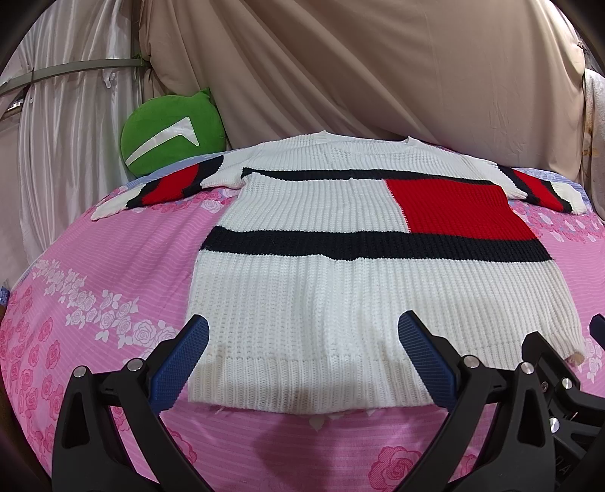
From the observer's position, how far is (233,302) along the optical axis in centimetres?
16.9

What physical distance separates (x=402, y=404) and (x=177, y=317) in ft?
0.54

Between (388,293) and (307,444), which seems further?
(388,293)

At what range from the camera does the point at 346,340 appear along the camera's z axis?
0.456 ft

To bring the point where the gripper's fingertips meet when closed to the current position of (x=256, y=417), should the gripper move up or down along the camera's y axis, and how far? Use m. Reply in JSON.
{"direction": "down", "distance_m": 0.062}

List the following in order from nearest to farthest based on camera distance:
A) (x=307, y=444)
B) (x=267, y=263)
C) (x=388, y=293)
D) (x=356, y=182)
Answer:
(x=307, y=444)
(x=388, y=293)
(x=267, y=263)
(x=356, y=182)

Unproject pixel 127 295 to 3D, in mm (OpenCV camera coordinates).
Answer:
(-169, 47, 177)

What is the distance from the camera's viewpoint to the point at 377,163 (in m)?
0.40

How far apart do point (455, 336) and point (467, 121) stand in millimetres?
580

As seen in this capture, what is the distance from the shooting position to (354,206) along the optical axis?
0.943ft

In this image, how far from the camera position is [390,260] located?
0.665 ft

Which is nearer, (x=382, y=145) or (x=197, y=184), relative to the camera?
(x=197, y=184)

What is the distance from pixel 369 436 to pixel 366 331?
0.232 ft

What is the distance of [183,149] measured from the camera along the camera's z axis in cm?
56.3

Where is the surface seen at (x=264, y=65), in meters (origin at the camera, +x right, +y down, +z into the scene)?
(-0.096, -0.481, 0.473)

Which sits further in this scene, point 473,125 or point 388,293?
point 473,125

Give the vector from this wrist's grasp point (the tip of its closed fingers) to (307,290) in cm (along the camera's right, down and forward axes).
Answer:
(0.6, -0.1, 4.8)

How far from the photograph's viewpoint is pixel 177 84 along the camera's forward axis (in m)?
0.53

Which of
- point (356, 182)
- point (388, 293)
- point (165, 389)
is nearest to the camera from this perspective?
point (165, 389)

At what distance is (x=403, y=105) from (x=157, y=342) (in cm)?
63.9

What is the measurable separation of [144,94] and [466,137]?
1.02 meters

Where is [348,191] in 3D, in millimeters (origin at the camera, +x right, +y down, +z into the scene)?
(68, -79, 322)

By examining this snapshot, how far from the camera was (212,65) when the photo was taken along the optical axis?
0.48 metres

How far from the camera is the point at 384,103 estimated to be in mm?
471

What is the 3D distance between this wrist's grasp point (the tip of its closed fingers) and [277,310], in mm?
38

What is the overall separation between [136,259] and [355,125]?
1.938 feet

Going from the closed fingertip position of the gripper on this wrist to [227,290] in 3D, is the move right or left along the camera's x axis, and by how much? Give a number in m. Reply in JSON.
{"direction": "left", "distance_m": 0.059}
